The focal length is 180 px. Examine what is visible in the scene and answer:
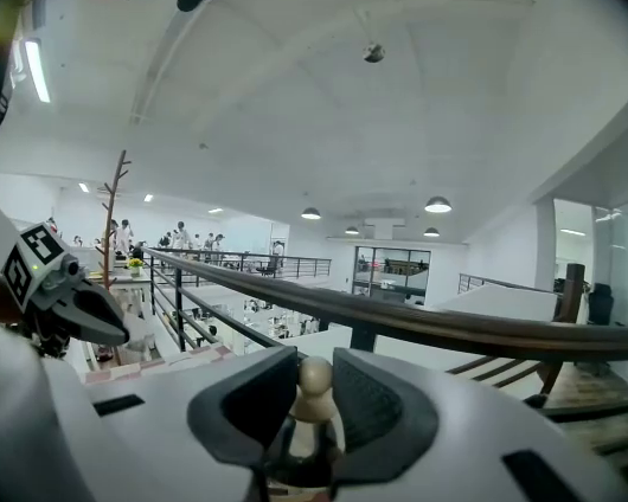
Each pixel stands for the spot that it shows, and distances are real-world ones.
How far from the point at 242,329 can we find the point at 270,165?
443.1 cm

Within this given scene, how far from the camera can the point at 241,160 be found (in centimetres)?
390.4

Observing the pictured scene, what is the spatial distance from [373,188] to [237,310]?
502.4cm

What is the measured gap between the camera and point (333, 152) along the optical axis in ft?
11.695

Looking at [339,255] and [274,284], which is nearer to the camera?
[274,284]

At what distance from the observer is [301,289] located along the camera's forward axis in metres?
0.494

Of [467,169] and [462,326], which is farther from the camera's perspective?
[467,169]

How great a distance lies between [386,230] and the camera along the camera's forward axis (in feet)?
19.662

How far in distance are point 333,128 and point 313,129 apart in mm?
379

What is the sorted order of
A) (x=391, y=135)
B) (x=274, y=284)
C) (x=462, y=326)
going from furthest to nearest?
(x=391, y=135), (x=274, y=284), (x=462, y=326)

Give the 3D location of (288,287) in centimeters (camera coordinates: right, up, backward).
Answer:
(-7.7, -10.8, -52.3)

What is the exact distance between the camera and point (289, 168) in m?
4.348

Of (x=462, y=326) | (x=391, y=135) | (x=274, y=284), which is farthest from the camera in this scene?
(x=391, y=135)

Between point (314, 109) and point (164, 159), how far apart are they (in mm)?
3095

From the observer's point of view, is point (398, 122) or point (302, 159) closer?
point (398, 122)

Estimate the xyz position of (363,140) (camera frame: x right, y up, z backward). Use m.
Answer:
(0.930, 2.147, -3.092)

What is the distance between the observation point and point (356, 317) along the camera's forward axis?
0.393m

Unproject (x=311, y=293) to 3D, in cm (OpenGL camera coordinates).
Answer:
(-0.8, -11.5, -47.4)

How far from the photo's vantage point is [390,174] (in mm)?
3926

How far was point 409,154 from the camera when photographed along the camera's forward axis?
10.259ft

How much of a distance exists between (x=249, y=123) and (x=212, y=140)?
1011 millimetres

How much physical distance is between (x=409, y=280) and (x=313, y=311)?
6.882 meters

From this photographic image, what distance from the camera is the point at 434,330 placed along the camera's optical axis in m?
0.296
